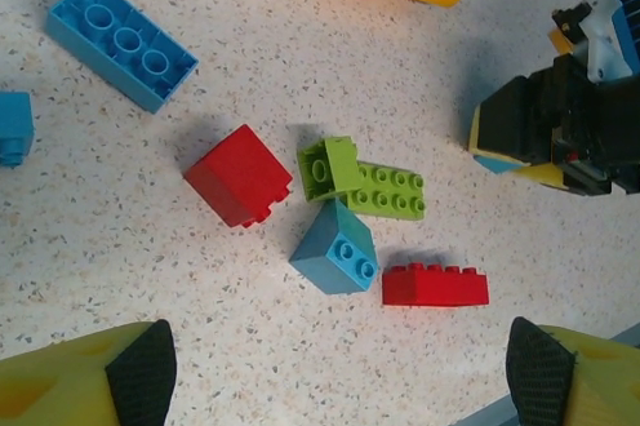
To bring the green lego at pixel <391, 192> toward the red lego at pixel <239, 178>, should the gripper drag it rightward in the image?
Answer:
no
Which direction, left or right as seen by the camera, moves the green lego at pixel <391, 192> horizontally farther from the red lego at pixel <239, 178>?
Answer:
right
